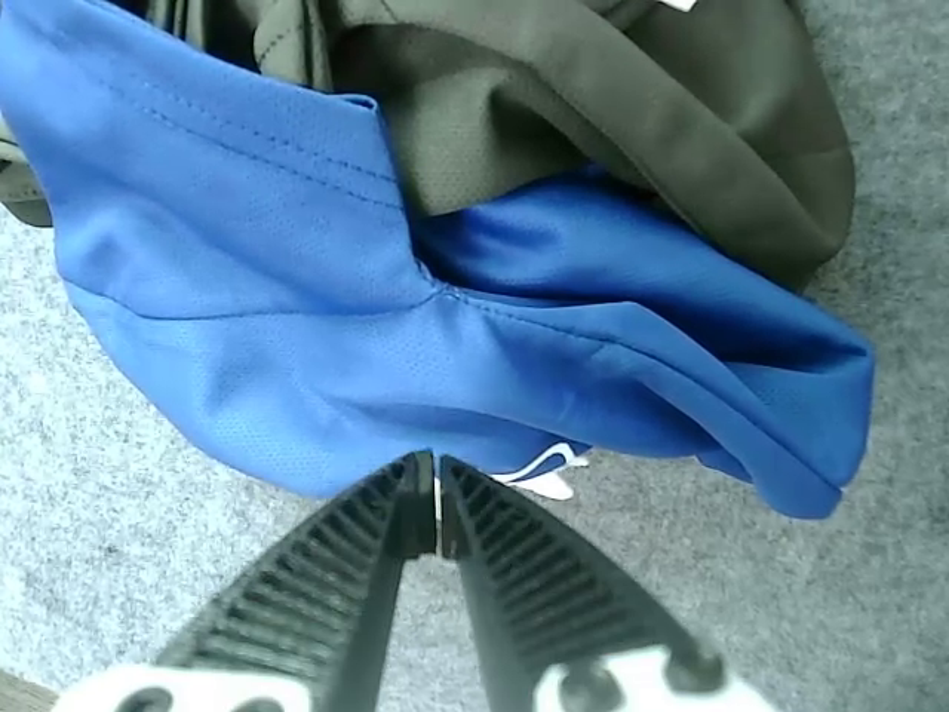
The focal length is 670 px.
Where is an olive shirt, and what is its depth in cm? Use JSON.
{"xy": [622, 106], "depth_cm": 14.6}
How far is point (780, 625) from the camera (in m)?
0.24
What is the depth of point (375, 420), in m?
0.17
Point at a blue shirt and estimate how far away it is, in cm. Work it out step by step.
Pixel: (297, 297)
Endpoints: (46, 193), (853, 473)
Size in pixels = √((853 − 46)² + (473 − 193)²) = 854 px
Physical size ≈ 22.7 cm
Depth = focal length × physical size / size in pixels = 670 × 22.7 / 854 = 17.8 cm
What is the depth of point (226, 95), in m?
0.13
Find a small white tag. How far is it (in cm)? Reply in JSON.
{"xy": [540, 473], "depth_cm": 18.6}
